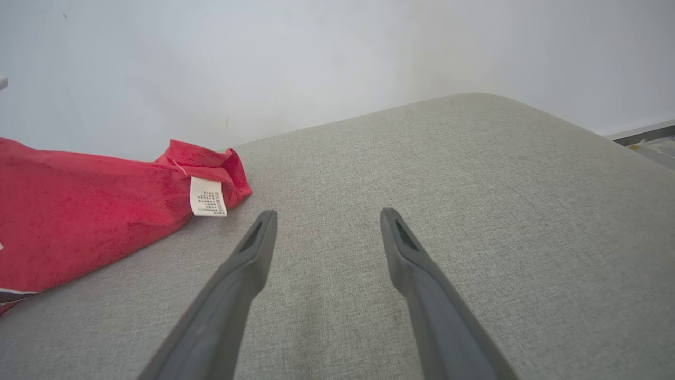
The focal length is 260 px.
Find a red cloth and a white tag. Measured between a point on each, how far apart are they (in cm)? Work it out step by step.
Red cloth: pixel (90, 206), depth: about 20.2 cm
White tag: pixel (207, 203), depth: about 21.5 cm
Difference across the image: about 9.1 cm
Depth difference = 21.5 - 20.2 = 1.3 cm
Straight-line distance = sqrt(difference across the image^2 + depth difference^2) = sqrt(9.1^2 + 1.3^2) = 9.2 cm
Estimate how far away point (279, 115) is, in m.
0.556
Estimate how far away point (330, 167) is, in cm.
28.3
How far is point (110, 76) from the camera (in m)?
0.470
